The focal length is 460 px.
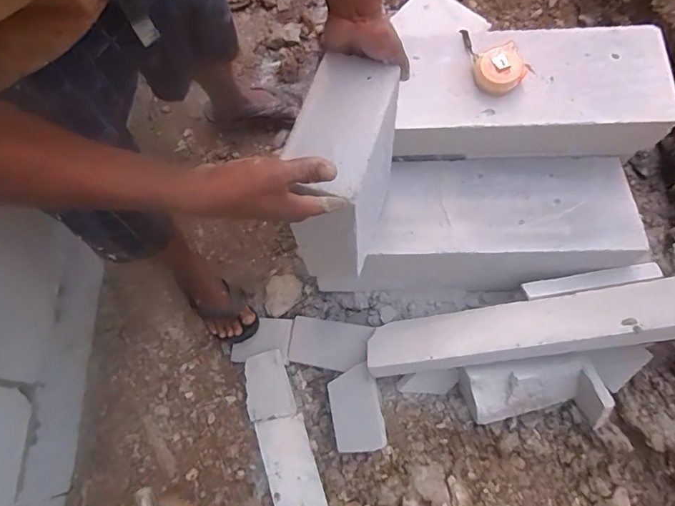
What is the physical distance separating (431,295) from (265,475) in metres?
0.528

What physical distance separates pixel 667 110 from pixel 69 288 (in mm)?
1151

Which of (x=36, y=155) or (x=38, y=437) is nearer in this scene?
(x=36, y=155)

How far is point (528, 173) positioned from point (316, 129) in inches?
20.35

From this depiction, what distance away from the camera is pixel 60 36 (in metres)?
0.454

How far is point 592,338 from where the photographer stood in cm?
79.6

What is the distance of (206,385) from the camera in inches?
41.67

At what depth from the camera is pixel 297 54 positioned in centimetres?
139.2

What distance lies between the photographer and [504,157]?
2.960 ft

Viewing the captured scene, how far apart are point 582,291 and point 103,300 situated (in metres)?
1.035

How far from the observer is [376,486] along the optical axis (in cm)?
93.3

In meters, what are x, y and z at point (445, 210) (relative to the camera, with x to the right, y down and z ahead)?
(0.204, -0.081, 0.861)

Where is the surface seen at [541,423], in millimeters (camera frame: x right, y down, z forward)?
(420, 350, 952)

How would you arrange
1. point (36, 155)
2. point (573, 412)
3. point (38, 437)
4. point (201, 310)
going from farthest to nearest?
1. point (201, 310)
2. point (573, 412)
3. point (38, 437)
4. point (36, 155)

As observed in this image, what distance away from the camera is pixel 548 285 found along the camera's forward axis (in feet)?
2.909

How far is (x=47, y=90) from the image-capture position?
0.484 metres

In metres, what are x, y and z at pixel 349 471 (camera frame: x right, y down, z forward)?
(0.025, 0.457, 0.971)

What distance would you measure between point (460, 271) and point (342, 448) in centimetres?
46.5

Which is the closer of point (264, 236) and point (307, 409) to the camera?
point (307, 409)

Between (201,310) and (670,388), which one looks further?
(201,310)

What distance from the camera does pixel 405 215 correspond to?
87.1cm

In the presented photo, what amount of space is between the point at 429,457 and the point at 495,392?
0.675ft

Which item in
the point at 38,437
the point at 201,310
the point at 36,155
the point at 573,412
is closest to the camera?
the point at 36,155
